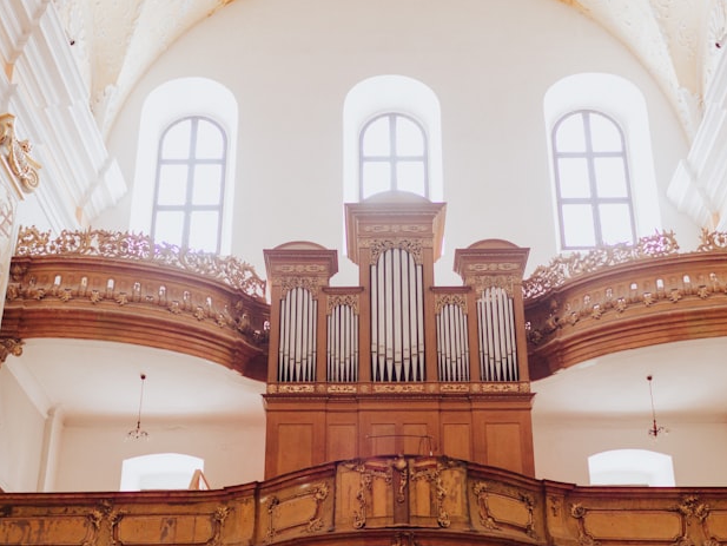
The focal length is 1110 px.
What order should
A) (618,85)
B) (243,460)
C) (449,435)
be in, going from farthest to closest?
(618,85) > (243,460) > (449,435)

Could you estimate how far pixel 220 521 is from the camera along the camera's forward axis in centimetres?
1173

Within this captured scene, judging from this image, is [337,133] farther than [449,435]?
Yes

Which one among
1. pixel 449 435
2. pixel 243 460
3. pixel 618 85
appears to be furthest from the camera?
pixel 618 85

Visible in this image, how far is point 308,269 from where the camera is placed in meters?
14.0

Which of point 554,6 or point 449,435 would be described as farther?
point 554,6

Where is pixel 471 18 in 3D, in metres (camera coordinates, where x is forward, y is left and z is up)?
(19.14, -1.85, 4.34)

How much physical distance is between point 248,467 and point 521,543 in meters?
5.50

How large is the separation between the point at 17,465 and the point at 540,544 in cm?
704

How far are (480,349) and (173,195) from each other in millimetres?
6969

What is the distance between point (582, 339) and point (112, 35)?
8928 millimetres

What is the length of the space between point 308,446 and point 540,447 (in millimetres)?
4151

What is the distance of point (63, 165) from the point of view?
15976 mm

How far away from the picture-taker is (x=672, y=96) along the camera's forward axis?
1802 cm

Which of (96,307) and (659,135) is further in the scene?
(659,135)

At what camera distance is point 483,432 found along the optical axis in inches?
508

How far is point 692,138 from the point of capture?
57.3 feet

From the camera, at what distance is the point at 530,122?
59.2 ft

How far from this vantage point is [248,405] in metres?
15.0

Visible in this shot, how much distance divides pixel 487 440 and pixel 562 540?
70.9 inches

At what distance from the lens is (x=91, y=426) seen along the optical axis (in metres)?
15.7

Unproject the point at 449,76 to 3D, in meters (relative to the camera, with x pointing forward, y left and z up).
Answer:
(18.59, -1.43, 3.26)

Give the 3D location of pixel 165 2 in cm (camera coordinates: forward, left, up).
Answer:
(1820, 319, 435)
